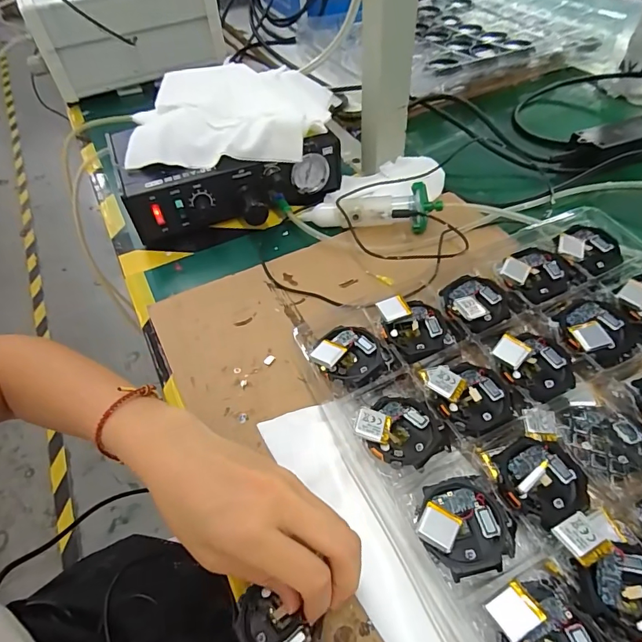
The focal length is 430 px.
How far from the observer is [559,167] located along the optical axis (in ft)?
1.788

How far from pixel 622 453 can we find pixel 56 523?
48.18 inches

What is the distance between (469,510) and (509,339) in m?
0.131

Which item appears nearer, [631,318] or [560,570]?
[560,570]

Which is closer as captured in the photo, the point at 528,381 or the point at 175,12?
the point at 528,381

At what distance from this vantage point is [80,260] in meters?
1.721

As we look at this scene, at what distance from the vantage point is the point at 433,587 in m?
0.243

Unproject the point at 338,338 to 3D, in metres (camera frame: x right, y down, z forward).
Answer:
(0.014, 0.016, 0.334)

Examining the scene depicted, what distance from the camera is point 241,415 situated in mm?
336

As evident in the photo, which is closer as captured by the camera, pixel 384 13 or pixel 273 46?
pixel 384 13

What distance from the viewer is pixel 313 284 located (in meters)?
0.428

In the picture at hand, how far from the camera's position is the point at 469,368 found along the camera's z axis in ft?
1.020

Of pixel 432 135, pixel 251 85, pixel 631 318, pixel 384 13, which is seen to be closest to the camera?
pixel 631 318

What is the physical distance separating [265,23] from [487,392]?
2.734ft

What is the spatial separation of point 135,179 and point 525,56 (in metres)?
0.601

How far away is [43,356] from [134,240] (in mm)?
228

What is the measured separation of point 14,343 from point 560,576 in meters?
0.397

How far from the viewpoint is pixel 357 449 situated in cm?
30.6

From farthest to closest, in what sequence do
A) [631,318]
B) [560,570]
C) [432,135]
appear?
[432,135] → [631,318] → [560,570]

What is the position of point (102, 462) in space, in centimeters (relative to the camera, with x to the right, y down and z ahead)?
(-59.5, 39.0, 114.6)

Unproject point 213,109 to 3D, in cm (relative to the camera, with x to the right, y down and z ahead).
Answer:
(-11.5, -22.3, 49.0)

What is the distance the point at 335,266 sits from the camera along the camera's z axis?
1.444 feet

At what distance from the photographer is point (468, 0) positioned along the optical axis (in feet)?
2.877
